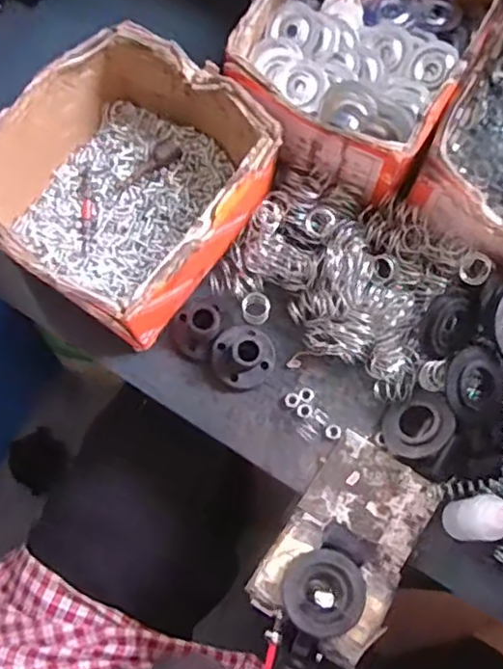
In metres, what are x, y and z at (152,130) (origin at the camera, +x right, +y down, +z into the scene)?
(-0.070, -0.142, 0.450)

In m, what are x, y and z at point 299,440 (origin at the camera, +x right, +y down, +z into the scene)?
(0.032, 0.070, 0.409)

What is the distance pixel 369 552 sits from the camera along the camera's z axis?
0.36 metres

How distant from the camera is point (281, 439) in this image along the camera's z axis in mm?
410

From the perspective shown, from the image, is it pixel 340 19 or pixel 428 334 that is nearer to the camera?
pixel 428 334

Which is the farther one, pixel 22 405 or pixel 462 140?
pixel 22 405

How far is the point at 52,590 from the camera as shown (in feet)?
1.48

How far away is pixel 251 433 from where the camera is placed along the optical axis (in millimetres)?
412

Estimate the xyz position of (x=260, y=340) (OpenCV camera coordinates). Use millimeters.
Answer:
(6, 5, 424)

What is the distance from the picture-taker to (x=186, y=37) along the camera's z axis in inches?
21.77

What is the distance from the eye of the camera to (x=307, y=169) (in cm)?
43.3

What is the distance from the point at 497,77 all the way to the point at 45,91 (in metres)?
0.30

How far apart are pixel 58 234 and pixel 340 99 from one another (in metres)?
0.21

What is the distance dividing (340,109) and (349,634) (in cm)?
32.4

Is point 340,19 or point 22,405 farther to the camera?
point 22,405

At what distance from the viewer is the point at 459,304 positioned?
1.292 ft

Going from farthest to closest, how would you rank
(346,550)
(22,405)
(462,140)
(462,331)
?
(22,405)
(462,140)
(462,331)
(346,550)

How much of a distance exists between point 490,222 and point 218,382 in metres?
0.20

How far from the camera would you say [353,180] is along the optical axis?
42.7 cm

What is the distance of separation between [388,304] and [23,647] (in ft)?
1.16

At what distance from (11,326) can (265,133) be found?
21.28 inches

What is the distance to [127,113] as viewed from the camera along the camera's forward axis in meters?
0.46

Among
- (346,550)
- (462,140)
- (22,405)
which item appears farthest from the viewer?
(22,405)
